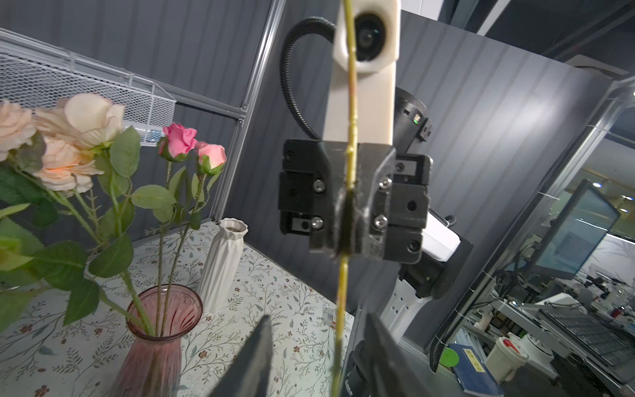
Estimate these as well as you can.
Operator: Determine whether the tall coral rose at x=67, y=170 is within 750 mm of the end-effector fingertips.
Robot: yes
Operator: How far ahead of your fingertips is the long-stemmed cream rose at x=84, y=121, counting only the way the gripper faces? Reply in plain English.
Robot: Counting only the direction the gripper points, the long-stemmed cream rose at x=84, y=121 is ahead of the jaw tips by 193 mm.
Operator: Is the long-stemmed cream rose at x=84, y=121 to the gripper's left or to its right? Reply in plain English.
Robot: Relative to my fingers, the long-stemmed cream rose at x=84, y=121 is on my left.
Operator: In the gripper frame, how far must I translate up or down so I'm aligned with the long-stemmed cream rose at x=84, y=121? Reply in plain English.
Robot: Looking through the wrist camera, the vertical separation between the gripper's forward line and the long-stemmed cream rose at x=84, y=121 is 49 mm up.
